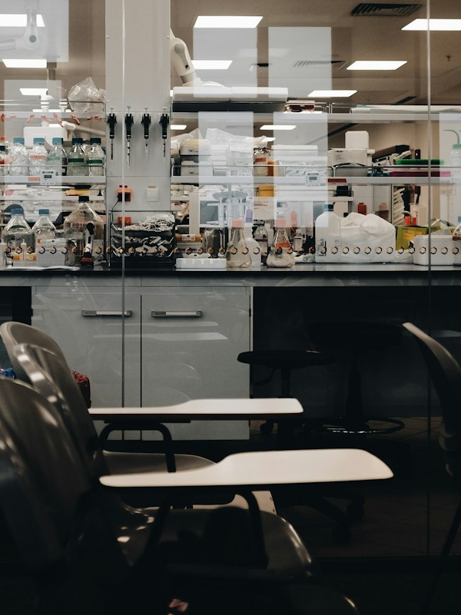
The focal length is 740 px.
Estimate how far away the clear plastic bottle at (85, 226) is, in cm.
353.6
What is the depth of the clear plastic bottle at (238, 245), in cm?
351.2
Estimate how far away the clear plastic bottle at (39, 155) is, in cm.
366.8
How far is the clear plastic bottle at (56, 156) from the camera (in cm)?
365.8
